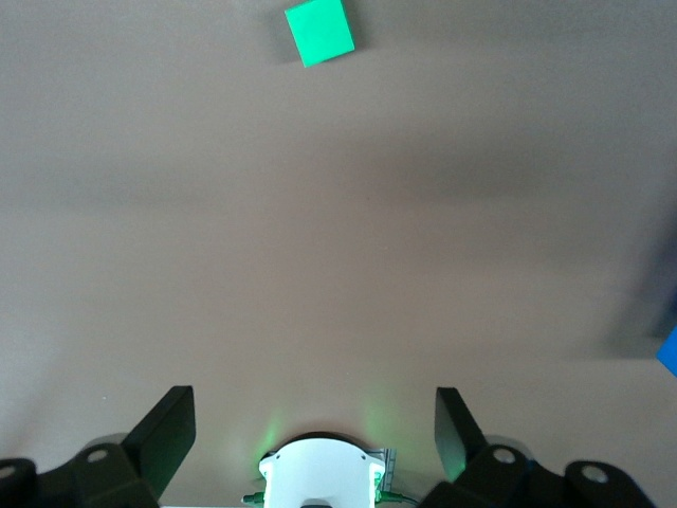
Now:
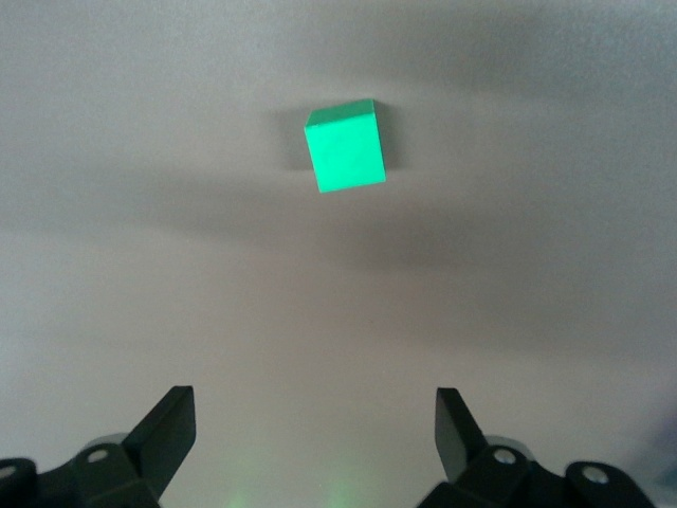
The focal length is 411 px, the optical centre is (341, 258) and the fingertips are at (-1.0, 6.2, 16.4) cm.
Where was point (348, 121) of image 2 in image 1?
[318, 1]
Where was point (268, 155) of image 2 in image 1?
[262, 50]
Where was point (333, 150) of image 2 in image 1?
[310, 27]
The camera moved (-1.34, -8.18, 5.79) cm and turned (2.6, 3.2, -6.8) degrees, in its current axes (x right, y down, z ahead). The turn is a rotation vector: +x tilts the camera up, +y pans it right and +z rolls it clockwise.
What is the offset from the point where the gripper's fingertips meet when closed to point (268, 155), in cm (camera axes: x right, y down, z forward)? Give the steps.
Match in image 1: (262, 50)
Lens distortion: small
With the camera's turn undone = (262, 50) rotated by (-2.6, -3.2, 6.8) degrees = (264, 62)
Parallax in y = 62 - 155 = -93 px
Pixels from centre = 62 - 258 = -196 px
Depth = (focal length * move down - pixels from centre * move ahead) / parallax = (411 * (-8.18) - (-196) * 5.79) / (-93) = (-3361.98 - (-1134.84)) / (-93) = -2227.14 / (-93) = 23.9 cm
Right of the camera = (x - centre x) * depth / focal length = (268 - 341) * 23.9 / 411 = -4.2 cm
Down from the camera = (y - centre y) * depth / focal length = (155 - 258) * 23.9 / 411 = -6.0 cm
From the fingertips = (right, down, depth) - fingertips = (-4.2, -6.0, 23.9) - (-1.0, 6.2, 16.4) = (-3.2, -12.2, 7.5) cm
Between the fingers? no
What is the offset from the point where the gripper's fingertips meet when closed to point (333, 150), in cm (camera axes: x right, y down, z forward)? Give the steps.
Match in image 1: (310, 27)
Lens distortion: small
With the camera's turn undone = (310, 27) rotated by (-2.6, -3.2, 6.8) degrees = (314, 47)
Parallax in y = 47 - 150 = -103 px
Pixels from centre = 47 - 258 = -211 px
Depth = (focal length * move down - pixels from centre * move ahead) / parallax = (411 * (-8.18) - (-211) * 5.79) / (-103) = (-3361.98 - (-1221.69)) / (-103) = -2140.29 / (-103) = 20.8 cm
Right of the camera = (x - centre x) * depth / focal length = (333 - 341) * 20.8 / 411 = -0.4 cm
Down from the camera = (y - centre y) * depth / focal length = (150 - 258) * 20.8 / 411 = -5.5 cm
From the fingertips = (right, down, depth) - fingertips = (-0.4, -5.5, 20.8) - (-1.0, 6.2, 16.4) = (0.6, -11.7, 4.4) cm
Between the fingers? no
